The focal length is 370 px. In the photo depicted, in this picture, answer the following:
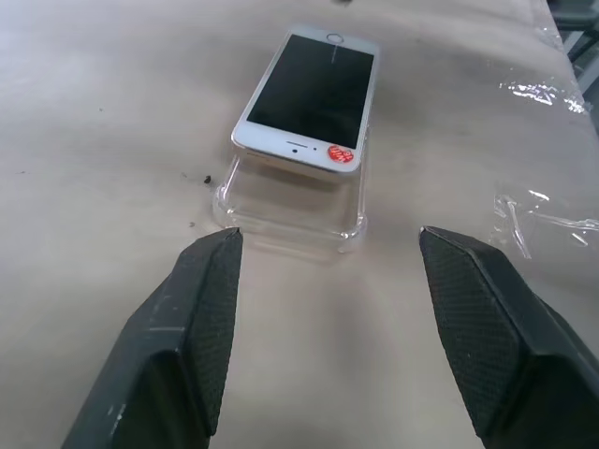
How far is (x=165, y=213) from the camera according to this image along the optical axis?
0.456 feet

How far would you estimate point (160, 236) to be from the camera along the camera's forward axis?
132 mm

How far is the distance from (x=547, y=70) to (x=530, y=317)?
0.957 feet

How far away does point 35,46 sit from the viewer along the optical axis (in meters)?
0.187

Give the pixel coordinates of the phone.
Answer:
(310, 100)

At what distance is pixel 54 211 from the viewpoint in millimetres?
130

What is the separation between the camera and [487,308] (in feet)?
0.217

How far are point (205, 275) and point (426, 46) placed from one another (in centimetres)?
26.6

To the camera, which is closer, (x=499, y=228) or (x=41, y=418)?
(x=41, y=418)

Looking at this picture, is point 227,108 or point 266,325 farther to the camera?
point 227,108

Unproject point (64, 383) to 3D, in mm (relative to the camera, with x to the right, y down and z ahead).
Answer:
(-62, 41, 96)

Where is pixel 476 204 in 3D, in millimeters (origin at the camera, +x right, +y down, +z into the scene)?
(81, -10, 169)

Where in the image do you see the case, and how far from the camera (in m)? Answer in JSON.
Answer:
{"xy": [290, 210], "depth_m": 0.149}

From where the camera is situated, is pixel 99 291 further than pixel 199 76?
No

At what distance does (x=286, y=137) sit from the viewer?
0.525 ft

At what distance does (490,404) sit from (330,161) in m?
0.109

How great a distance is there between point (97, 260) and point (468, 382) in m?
0.113

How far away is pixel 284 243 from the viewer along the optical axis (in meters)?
0.139

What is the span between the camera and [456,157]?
7.42 inches
